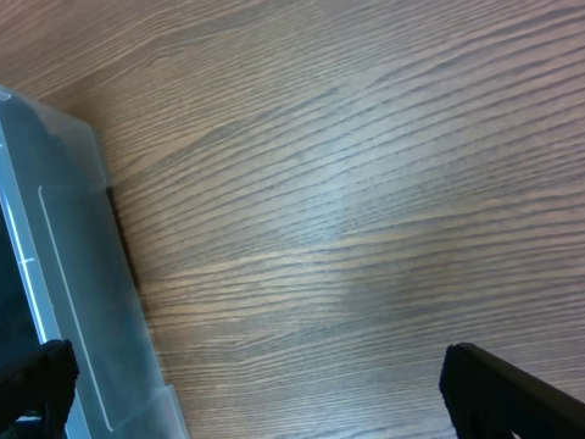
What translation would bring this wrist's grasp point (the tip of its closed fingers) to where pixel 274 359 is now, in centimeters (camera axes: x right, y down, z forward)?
(-0.8, 9.2, 26.4)

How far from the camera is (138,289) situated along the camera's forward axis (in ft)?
1.26

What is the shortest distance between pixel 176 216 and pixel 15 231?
0.473 ft

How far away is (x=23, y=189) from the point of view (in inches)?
10.23

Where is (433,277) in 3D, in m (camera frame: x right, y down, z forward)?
(0.113, 0.047, 0.329)

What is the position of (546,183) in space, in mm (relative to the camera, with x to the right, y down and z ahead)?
(189, -27, 310)

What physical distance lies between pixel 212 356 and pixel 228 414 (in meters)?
0.06

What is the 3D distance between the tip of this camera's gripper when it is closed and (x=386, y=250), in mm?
256

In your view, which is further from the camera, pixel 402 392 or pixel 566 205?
pixel 402 392

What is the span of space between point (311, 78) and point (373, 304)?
0.652 feet

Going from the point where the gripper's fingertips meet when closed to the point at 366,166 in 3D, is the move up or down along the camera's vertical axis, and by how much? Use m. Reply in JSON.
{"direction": "up", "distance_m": 0.079}

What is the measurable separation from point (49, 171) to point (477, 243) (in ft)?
1.13

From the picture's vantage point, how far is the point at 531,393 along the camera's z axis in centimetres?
7.0

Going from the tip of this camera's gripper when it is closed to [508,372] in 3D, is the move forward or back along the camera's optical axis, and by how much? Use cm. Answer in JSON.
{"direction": "back", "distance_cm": 1.7}

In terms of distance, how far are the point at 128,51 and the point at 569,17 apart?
14.55 inches

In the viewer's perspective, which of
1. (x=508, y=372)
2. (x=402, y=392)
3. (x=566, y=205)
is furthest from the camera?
(x=402, y=392)

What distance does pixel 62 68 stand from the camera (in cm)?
39.1

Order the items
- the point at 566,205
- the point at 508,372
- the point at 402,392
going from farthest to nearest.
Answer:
the point at 402,392 > the point at 566,205 > the point at 508,372

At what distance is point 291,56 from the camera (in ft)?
1.13

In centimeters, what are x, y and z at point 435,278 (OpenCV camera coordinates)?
(11.4, 4.7, 32.9)

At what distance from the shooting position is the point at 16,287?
0.28 metres

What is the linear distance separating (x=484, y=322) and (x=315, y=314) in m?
0.13

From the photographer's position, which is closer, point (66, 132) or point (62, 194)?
point (62, 194)

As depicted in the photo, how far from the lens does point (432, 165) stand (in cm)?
32.5

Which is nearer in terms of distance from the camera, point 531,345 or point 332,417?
point 531,345

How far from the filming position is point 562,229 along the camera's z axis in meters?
0.31

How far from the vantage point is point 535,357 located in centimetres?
31.7
